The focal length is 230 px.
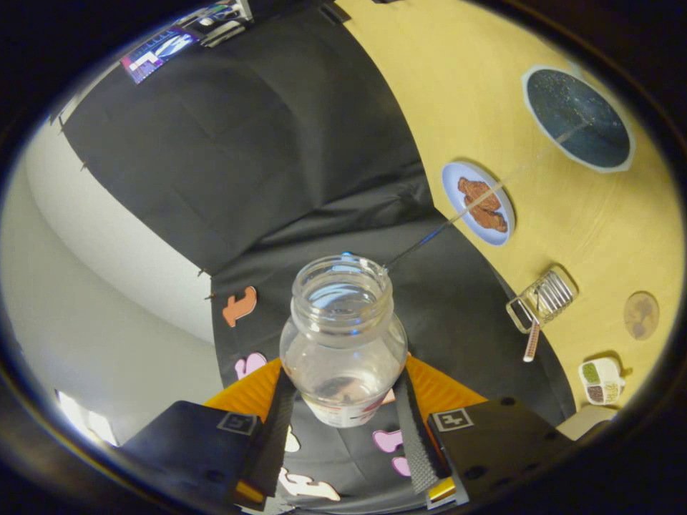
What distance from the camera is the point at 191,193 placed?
1.009 metres

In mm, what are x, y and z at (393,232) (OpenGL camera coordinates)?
(189, 112, -879)

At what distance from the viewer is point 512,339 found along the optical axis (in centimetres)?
49.4

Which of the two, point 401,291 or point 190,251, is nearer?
point 401,291

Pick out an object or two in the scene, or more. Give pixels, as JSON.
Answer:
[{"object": "tabletop", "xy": [457, 79]}]

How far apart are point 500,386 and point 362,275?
67.2cm

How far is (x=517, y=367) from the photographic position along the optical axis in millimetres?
440

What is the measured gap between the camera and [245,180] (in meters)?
1.022

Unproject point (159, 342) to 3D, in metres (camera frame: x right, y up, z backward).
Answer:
(-1.501, -0.761, -1.334)

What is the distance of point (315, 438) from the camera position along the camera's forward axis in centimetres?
58.6

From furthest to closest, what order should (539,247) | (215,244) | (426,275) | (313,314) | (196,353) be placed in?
(196,353) > (215,244) > (426,275) > (539,247) > (313,314)

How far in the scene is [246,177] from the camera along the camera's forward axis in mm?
1009

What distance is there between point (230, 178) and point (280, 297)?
70.5cm

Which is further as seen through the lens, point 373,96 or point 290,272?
point 290,272

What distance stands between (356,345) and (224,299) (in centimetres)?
140.2

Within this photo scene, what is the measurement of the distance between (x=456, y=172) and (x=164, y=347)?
2.186 meters

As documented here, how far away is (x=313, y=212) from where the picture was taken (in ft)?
3.985

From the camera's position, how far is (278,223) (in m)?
1.252
